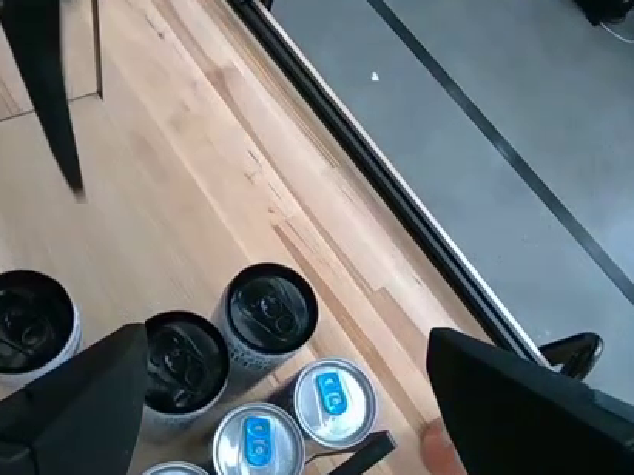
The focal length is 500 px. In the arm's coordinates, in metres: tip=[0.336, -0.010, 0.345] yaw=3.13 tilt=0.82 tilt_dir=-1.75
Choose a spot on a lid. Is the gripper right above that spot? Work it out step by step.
Lid: pixel (259, 449)
Where the gripper would land: (214, 434)
Gap right in the image ~ 0.025 m
Gap up in the image ~ -0.007 m
Image right, in the arm's axes = (cos(yaw), sin(yaw)) = (cos(3.13), sin(3.13)) = (-1.000, 0.012)
Image up, in the arm's axes = (-sin(yaw), cos(yaw)) = (-0.012, -1.000)
Move = gap right * image right + gap up * image up = 0.025 * (-1.000, 0.012) + (-0.007) * (-0.012, -1.000) = (-0.025, 0.007) m
Goal = tip + move = (0.336, -0.010) + (-0.025, 0.007) = (0.311, -0.003) m
Length of the move = sqrt((-0.025)**2 + 0.007**2) = 0.026 m
Lined up (within 0.02 m)? 0.026 >= 0.02, so no
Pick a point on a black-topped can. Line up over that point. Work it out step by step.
Black-topped can: pixel (266, 315)
Where the gripper would land: (214, 434)
Gap right in the image ~ 0.025 m
Gap up in the image ~ 0.063 m
Image right, in the arm's axes = (cos(yaw), sin(yaw)) = (cos(3.13), sin(3.13)) = (-1.000, 0.012)
Image up, in the arm's axes = (-sin(yaw), cos(yaw)) = (-0.012, -1.000)
Move = gap right * image right + gap up * image up = 0.025 * (-1.000, 0.012) + 0.063 * (-0.012, -1.000) = (-0.026, -0.063) m
Goal = tip + move = (0.336, -0.010) + (-0.026, -0.063) = (0.310, -0.073) m
Length of the move = sqrt((-0.026)**2 + (-0.063)**2) = 0.068 m
Lined up before moving (within 0.02 m)? 0.068 >= 0.02, so no
